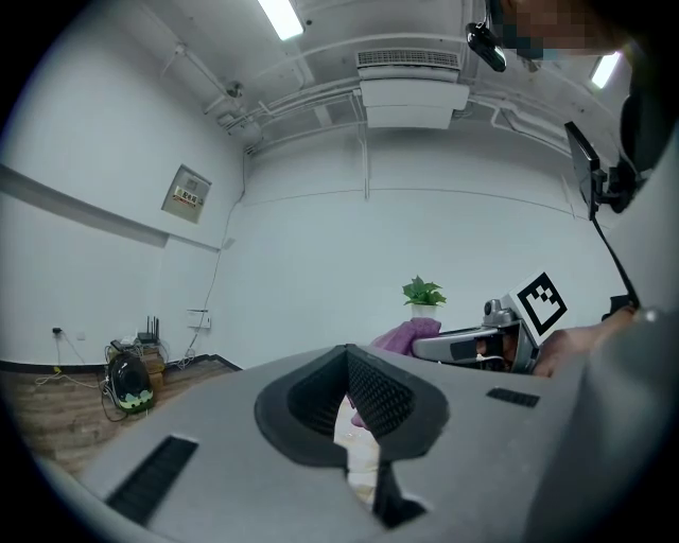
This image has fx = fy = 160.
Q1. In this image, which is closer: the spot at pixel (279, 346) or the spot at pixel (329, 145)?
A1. the spot at pixel (279, 346)

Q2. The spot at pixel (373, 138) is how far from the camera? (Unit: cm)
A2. approx. 159 cm

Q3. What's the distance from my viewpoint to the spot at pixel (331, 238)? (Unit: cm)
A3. approx. 148 cm

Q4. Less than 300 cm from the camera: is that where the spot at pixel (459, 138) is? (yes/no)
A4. yes

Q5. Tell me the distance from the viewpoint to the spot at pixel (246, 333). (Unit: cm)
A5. approx. 156 cm

